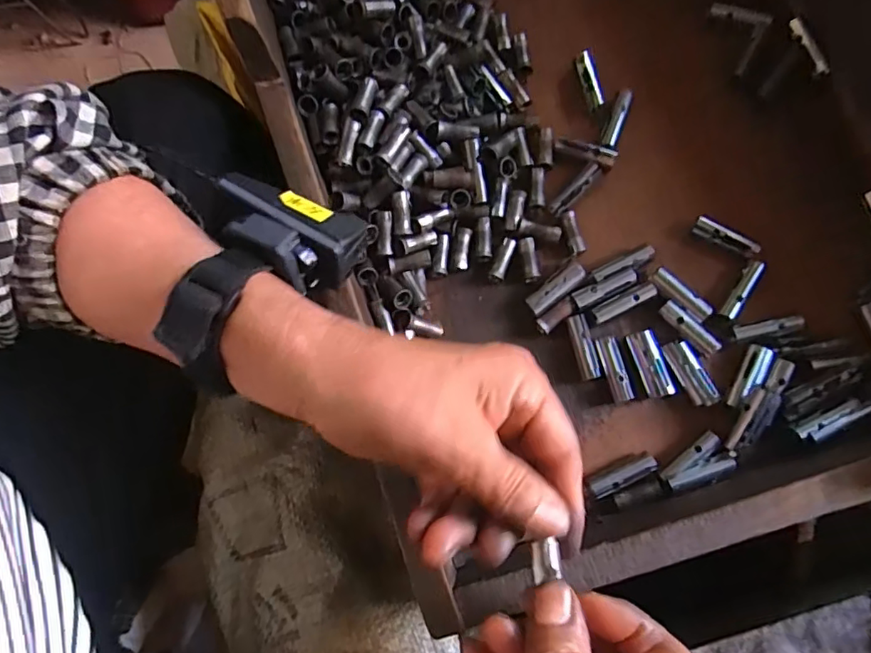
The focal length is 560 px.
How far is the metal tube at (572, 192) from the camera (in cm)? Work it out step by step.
Endpoints: (599, 165), (552, 214)
Actual size ≈ 4.1 cm
Apparent size = √((599 - 552)² + (214 - 165)²) = 68 px
Depth = focal length · actual size / apparent size = 560 · 4.1 / 68 = 33.8 cm
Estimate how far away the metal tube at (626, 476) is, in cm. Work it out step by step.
Endpoints: (586, 493), (653, 457)
Actual size ≈ 4.1 cm
Apparent size = √((653 - 586)² + (493 - 457)²) = 76 px
Depth = focal length · actual size / apparent size = 560 · 4.1 / 76 = 30.2 cm
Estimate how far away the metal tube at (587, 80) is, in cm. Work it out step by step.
Endpoints: (580, 51), (598, 109)
Actual size ≈ 3.7 cm
Apparent size = √((598 - 580)² + (109 - 51)²) = 61 px
Depth = focal length · actual size / apparent size = 560 · 3.7 / 61 = 34.0 cm
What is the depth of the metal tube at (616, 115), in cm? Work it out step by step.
Endpoints: (627, 88), (606, 148)
Actual size ≈ 3.8 cm
Apparent size = √((627 - 606)² + (148 - 88)²) = 64 px
Depth = focal length · actual size / apparent size = 560 · 3.8 / 64 = 33.2 cm
